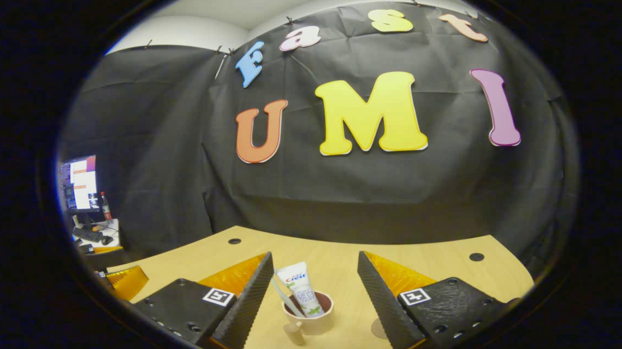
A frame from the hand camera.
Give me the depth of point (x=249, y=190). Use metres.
0.751

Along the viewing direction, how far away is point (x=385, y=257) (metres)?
0.451

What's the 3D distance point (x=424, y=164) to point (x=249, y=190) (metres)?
0.698

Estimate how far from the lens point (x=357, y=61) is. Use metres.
0.525

